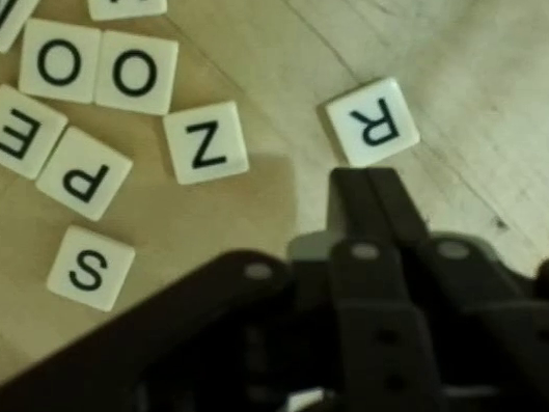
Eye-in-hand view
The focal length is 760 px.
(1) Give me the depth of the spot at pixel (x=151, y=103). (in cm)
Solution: 18.6 cm.
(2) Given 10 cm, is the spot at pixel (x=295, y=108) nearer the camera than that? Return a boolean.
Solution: false
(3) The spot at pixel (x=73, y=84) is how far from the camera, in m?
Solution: It's roughly 0.183 m from the lens.
